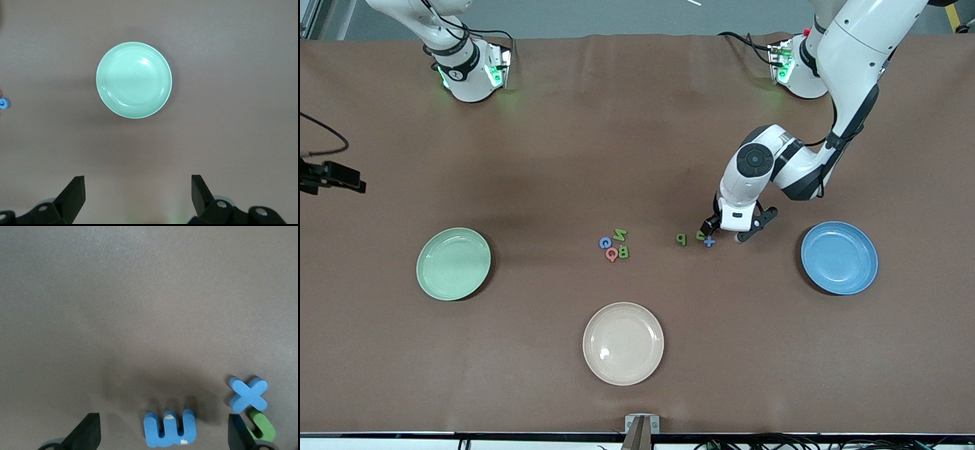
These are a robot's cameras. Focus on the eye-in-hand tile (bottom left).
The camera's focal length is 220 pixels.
(1) What distance is the green letter at 261,427 from the robot's fingertips? Don't use digits.
Solution: Seven centimetres.
